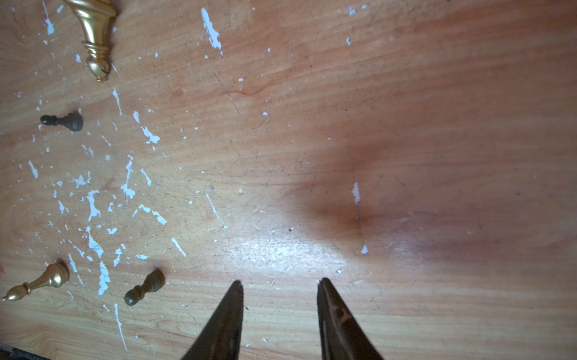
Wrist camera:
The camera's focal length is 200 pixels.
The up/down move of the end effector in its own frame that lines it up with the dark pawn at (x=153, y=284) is 6.8 cm down.
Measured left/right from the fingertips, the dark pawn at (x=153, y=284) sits 11.2 cm left.
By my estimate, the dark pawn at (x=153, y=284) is 17.4 cm from the camera.
